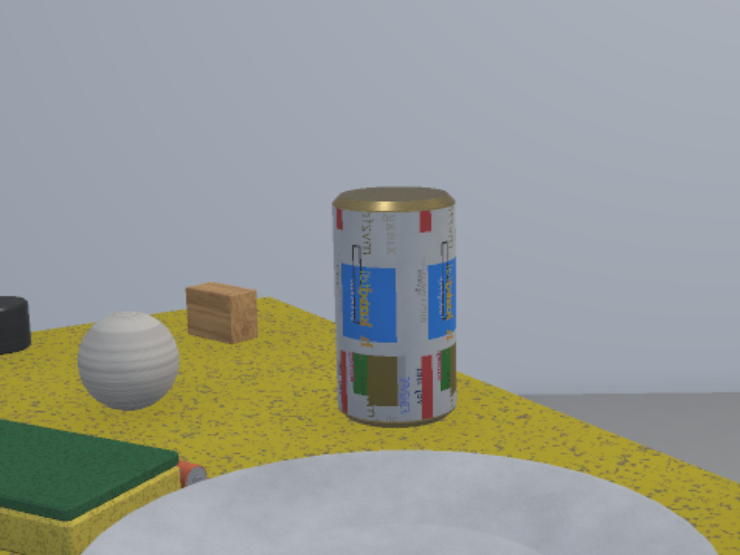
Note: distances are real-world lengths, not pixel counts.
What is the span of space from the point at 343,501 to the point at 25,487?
0.134 meters

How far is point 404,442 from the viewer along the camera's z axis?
0.629 meters

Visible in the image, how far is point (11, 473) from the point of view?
526 millimetres

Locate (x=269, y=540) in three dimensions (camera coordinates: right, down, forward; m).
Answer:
(-0.041, 0.108, 0.501)

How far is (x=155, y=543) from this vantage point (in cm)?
48.1

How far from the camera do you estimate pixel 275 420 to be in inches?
26.30

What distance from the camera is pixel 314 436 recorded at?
0.642 m

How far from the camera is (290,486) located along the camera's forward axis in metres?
0.536

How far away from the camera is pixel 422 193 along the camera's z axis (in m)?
0.655

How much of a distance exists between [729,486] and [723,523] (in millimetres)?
44

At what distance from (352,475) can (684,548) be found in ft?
0.510

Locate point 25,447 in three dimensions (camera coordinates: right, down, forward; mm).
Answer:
(-157, 77, 558)

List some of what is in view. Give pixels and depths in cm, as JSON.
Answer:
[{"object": "block", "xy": [222, 312], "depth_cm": 82.8}, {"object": "can", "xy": [394, 304], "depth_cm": 63.3}, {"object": "ball", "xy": [127, 360], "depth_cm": 66.2}]

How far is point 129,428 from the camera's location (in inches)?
26.02
